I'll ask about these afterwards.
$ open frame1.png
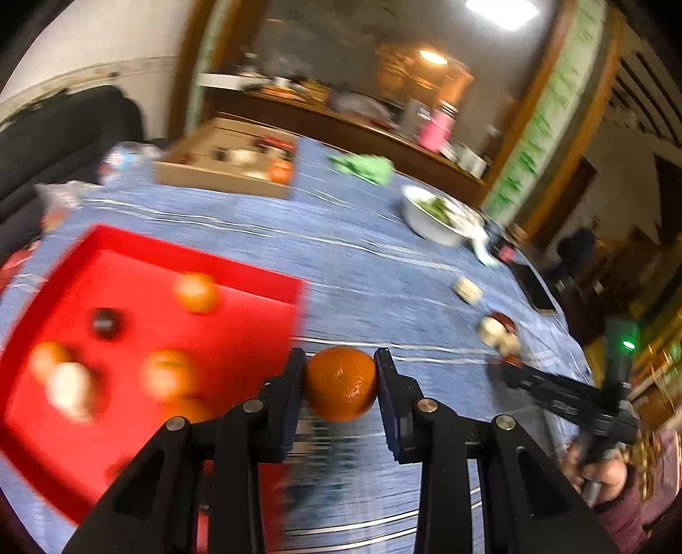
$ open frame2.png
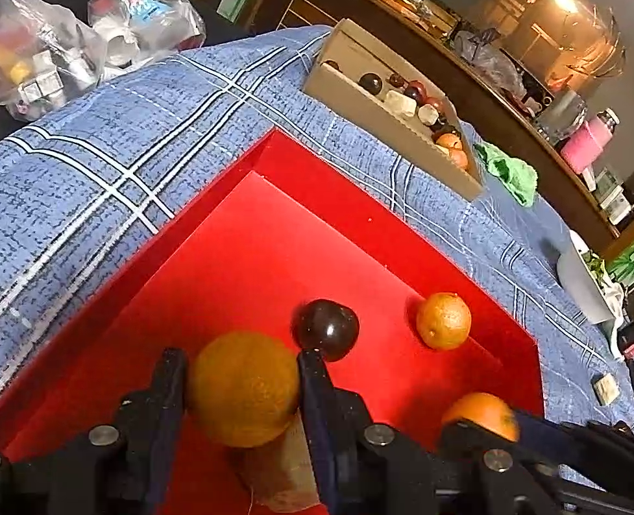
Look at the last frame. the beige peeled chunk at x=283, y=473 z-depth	11 cm
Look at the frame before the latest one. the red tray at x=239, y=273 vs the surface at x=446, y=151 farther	the surface at x=446, y=151
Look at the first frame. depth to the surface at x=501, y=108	70 cm
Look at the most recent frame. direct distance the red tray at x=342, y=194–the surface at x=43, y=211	16 cm
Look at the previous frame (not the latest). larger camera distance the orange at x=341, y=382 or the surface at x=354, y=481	the surface at x=354, y=481
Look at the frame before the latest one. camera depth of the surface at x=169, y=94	82 cm
